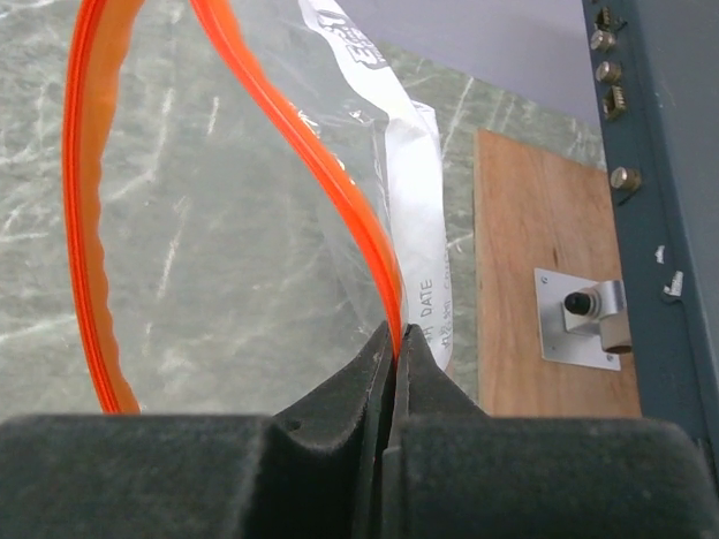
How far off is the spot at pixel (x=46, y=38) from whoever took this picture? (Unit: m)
0.460 m.
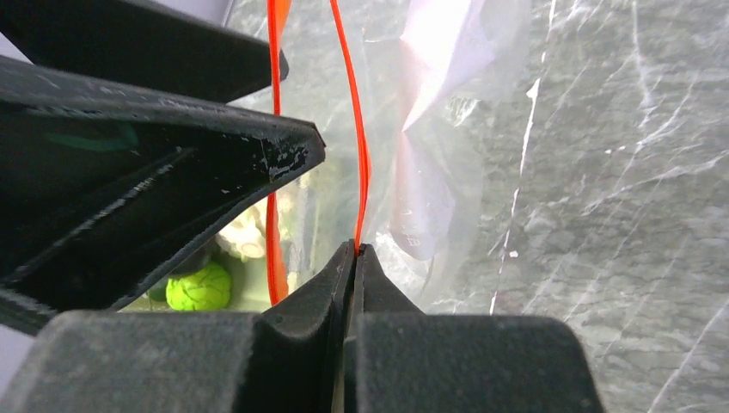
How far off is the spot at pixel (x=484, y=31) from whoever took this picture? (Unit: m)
0.407 m.
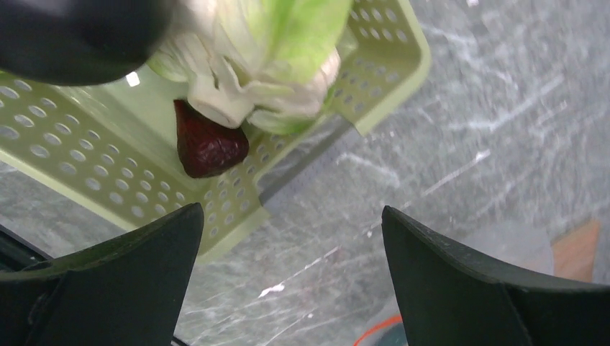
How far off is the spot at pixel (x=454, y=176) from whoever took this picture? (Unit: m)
0.373 m.
